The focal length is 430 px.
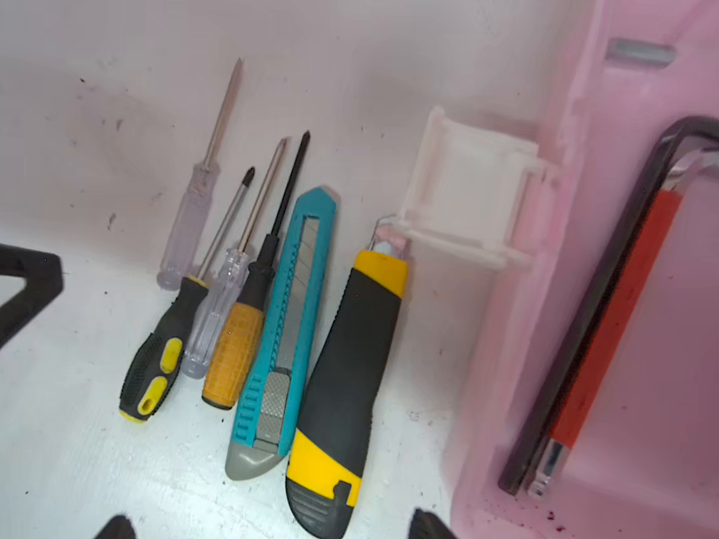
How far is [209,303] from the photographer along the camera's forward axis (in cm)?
23.9

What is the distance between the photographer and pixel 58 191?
26.2cm

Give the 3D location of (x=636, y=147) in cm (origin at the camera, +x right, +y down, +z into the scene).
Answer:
(13.9, -5.9, 26.5)

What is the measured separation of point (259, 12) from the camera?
0.28m

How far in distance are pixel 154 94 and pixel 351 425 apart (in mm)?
236

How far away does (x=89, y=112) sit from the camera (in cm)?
27.3

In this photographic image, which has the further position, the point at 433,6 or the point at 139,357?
the point at 433,6

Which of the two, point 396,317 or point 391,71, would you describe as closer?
point 396,317

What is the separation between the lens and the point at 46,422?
0.767 ft

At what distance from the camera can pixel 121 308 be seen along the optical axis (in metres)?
0.25

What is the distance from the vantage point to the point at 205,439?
23.6cm

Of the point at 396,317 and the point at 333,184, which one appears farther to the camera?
the point at 333,184

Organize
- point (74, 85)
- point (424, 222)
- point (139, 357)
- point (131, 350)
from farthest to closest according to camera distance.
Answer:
point (74, 85), point (131, 350), point (139, 357), point (424, 222)

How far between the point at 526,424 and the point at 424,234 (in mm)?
118

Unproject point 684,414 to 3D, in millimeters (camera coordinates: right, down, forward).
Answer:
(150, 66, 241)

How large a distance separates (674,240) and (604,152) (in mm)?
53

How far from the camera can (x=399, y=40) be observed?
0.921 ft

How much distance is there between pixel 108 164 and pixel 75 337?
111mm

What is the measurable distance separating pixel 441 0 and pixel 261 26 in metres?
0.11

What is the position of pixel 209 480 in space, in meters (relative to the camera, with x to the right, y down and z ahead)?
(-0.087, 0.115, 0.231)

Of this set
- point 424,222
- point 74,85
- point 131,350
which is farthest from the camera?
point 74,85

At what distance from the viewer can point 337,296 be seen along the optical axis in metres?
0.25

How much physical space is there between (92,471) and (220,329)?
0.12m
